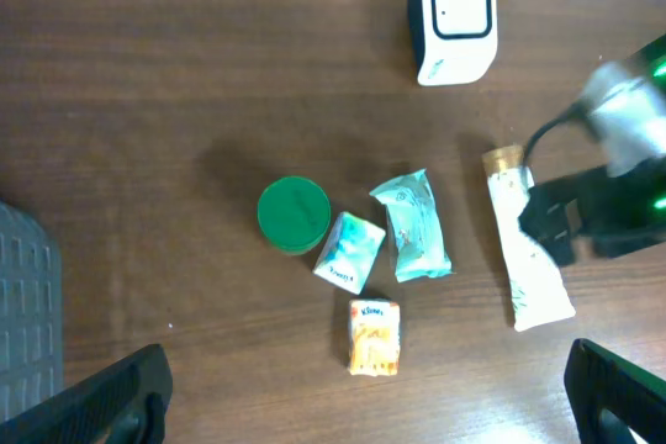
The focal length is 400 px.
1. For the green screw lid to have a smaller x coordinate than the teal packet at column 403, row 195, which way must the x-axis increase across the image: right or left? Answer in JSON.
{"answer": "right"}
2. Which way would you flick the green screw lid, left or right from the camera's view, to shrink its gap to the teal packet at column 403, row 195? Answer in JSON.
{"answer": "right"}
